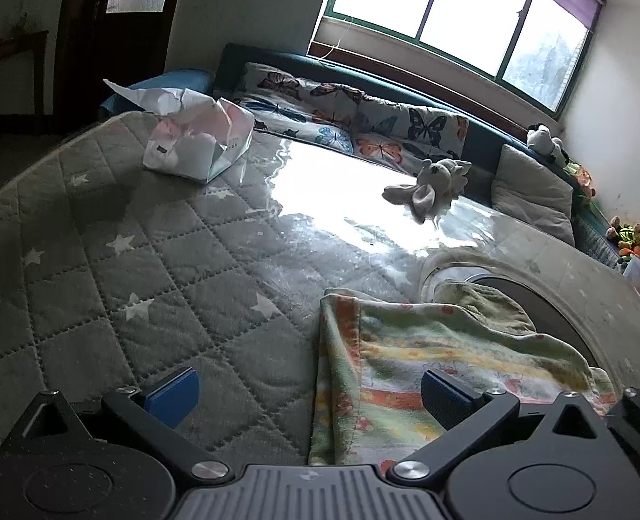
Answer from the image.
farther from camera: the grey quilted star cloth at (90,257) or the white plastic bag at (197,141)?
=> Looks like the white plastic bag.
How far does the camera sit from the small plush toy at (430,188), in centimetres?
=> 46.0 cm, roughly.
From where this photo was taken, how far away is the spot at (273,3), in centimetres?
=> I'd say 141.2 cm.
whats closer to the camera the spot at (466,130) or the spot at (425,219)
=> I'd say the spot at (425,219).
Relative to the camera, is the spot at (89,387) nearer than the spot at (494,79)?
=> yes
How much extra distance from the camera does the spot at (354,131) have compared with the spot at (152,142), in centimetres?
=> Something like 125.1 cm.
